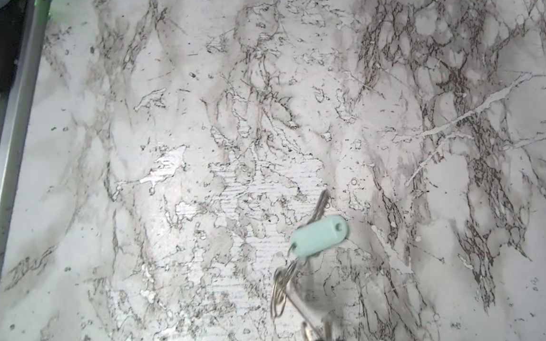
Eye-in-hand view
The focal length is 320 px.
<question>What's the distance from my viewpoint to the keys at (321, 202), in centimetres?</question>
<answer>27.1 centimetres</answer>
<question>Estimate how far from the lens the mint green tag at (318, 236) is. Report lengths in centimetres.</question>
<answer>26.2 centimetres</answer>
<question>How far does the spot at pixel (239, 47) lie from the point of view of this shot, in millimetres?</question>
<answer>319 millimetres</answer>
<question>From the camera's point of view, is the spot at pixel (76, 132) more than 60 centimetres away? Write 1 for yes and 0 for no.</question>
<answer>0</answer>
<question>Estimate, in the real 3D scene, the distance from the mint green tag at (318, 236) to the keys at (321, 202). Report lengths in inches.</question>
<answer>1.1 inches</answer>
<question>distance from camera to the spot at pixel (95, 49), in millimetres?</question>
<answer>335 millimetres</answer>
